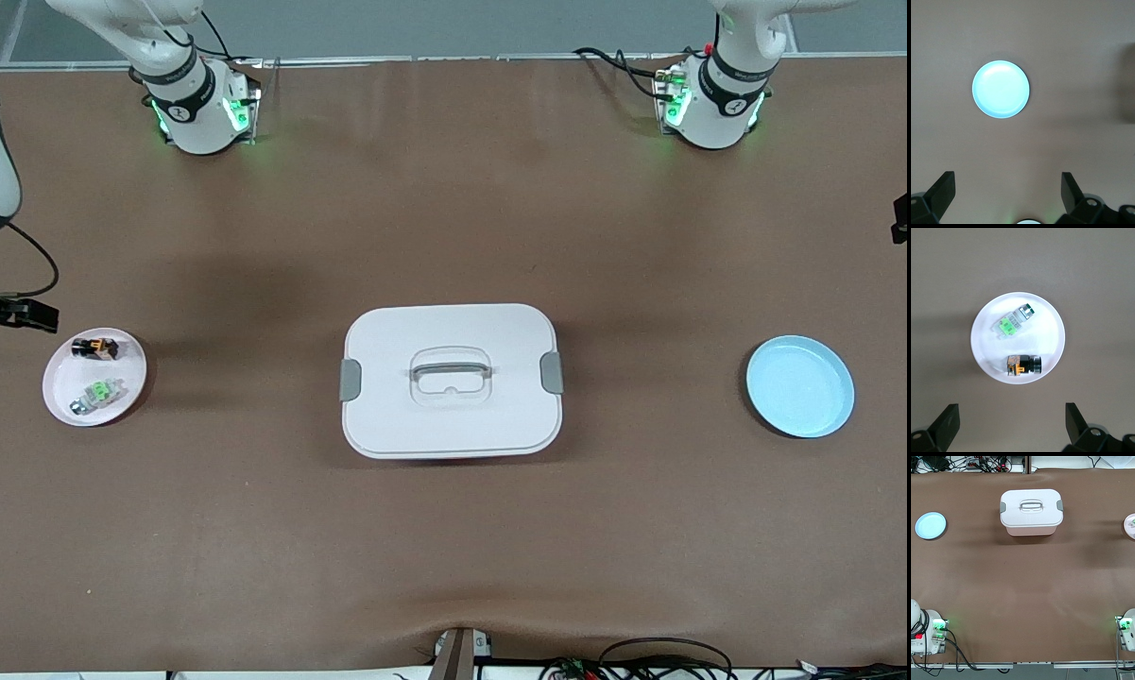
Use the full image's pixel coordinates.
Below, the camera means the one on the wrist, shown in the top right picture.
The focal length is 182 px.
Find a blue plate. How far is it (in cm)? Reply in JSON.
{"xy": [1000, 89], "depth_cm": 59.1}
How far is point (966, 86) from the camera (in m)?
0.600
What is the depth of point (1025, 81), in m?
0.575
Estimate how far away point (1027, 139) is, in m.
0.630
